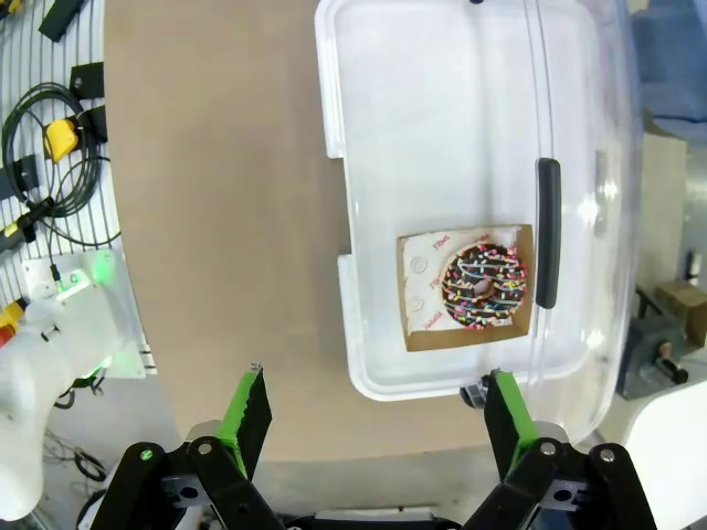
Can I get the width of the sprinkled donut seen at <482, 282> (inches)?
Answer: Approximately 3.6 in
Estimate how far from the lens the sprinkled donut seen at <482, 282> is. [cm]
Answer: Approximately 40.5 cm
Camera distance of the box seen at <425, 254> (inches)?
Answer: Approximately 16.2 in
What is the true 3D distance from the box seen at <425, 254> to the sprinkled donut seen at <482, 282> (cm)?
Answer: Approximately 6.6 cm
